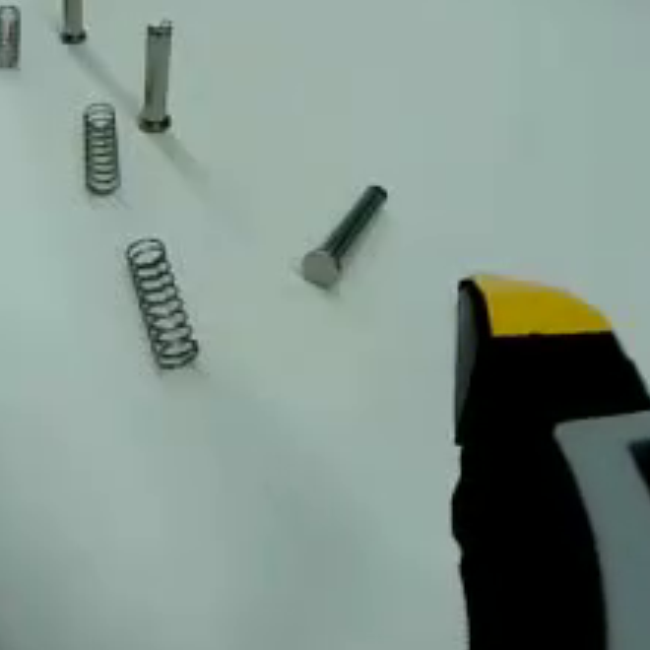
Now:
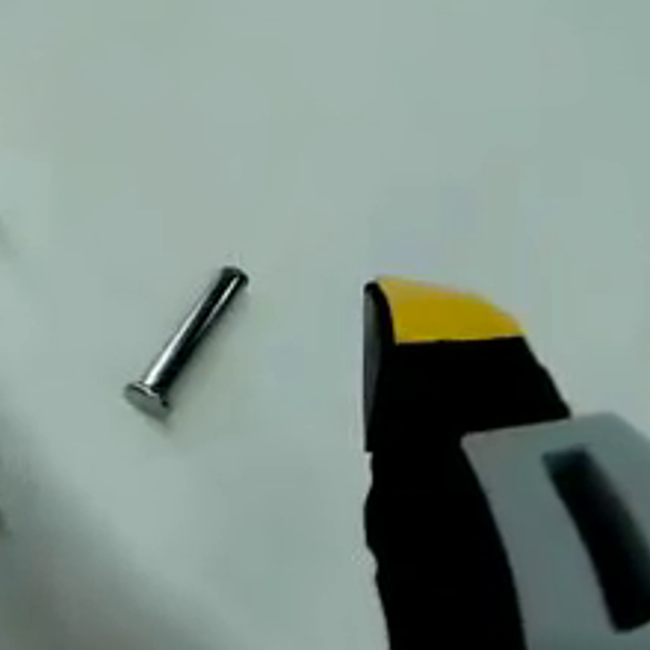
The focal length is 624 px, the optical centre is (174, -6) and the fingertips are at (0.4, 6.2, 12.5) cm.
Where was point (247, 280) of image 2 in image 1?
[386, 198]
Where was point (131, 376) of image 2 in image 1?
[307, 249]
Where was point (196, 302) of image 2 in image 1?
[352, 203]
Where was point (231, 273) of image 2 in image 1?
[377, 190]
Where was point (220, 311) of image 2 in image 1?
[371, 213]
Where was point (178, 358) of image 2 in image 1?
[344, 235]
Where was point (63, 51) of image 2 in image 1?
[224, 52]
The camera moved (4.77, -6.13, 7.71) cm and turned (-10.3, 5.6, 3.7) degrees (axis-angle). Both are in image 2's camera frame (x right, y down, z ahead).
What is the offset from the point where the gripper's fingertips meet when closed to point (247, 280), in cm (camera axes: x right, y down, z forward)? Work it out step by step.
In image 1: (386, 198)
Lens distortion: large, but it mostly cancels out here
Without the rotation = (386, 198) rotated by (10.3, -5.6, -3.7) degrees = (321, 65)
Parallax in y = 65 - 280 = -215 px
Pixels from centre = 65 - (-6) = 71 px
Depth = (focal length × move down - pixels from centre × move ahead) / parallax = (624 × (-6.13) - 71 × 7.71) / (-215) = (-3825.12 - 547.41) / (-215) = -4372.53 / (-215) = 20.3 cm
Right of the camera ≈ 2.6 cm
Down from the camera ≈ 10.1 cm
Offset = (right, down, depth) - fingertips = (2.6, 10.1, 20.3) - (0.4, 6.2, 12.5) = (2.2, 3.9, 7.8) cm
Between the fingers? no
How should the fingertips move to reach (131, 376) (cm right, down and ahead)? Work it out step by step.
In image 1: (307, 249)
Lens distortion: too large to triangulate
Depth ≈ 17.4 cm
Right of the camera ≈ -1.4 cm
Down from the camera ≈ 12.3 cm
Offset = (right, down, depth) - fingertips = (-1.4, 12.3, 17.4) - (0.4, 6.2, 12.5) = (-1.8, 6.1, 4.9) cm
Between the fingers? no
